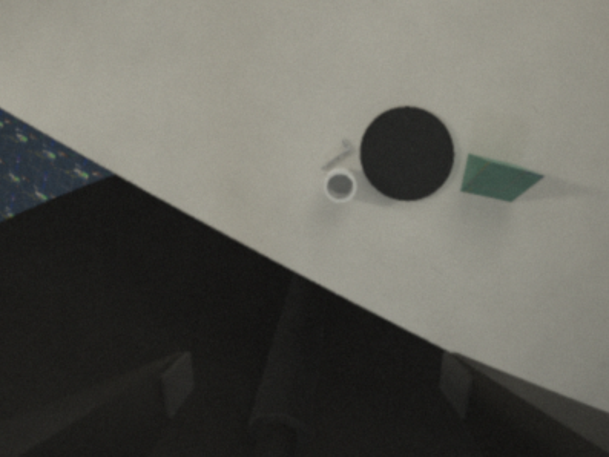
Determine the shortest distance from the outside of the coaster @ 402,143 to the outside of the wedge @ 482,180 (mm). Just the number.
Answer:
14
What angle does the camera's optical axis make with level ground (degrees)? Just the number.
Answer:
71
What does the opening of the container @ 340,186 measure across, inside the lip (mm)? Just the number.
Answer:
24
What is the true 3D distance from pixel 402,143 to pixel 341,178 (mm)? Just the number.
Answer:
69
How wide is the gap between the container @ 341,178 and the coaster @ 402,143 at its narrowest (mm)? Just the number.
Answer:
10
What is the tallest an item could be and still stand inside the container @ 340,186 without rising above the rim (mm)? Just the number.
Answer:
22
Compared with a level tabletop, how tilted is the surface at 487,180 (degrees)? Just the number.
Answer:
54
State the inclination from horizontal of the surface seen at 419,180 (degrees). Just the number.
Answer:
0
